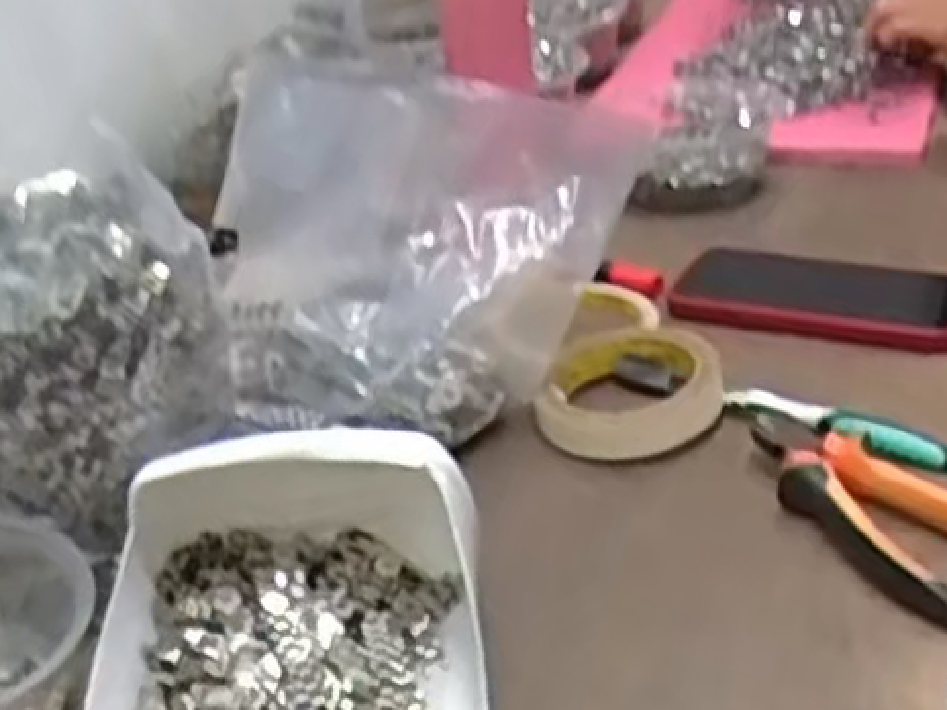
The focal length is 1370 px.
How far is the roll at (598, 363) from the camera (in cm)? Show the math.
Edges: (537, 395), (725, 393)
True size ≈ 10.0 cm
Size in the image = √((725 − 537)² + (395 − 393)²) = 188 px
Distance from the camera = focal length × true size / size in the image = 1370 × 10.0 / 188 = 72.9 cm
